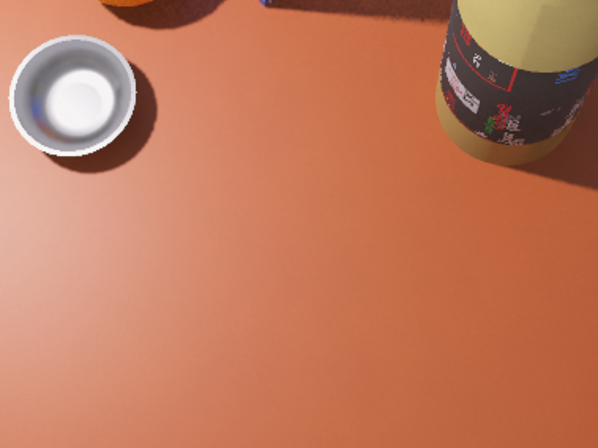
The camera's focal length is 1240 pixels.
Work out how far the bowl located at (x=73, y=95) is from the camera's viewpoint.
31.3 inches
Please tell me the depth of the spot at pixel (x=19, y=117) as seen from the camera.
30.6 inches
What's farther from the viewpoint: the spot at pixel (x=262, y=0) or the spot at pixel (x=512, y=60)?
the spot at pixel (x=262, y=0)
